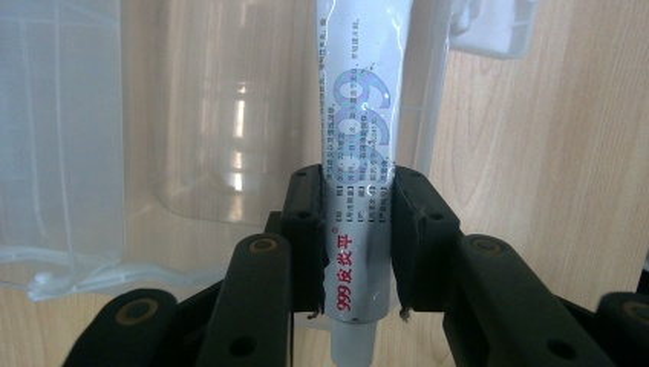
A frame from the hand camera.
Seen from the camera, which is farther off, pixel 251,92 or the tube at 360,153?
pixel 251,92
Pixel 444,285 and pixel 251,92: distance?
19.4 cm
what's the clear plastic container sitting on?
it's on a light wood-grain surface.
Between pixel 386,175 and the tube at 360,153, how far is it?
1.0 cm
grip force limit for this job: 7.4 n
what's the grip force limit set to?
it's set to 7.4 n.
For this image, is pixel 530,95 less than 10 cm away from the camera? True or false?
false
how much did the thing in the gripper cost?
i can't tell the price from the photo.
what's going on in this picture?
a black two-fingered gripper is holding a silvery-white tube with red writing above a clear plastic container on a light wood surface.
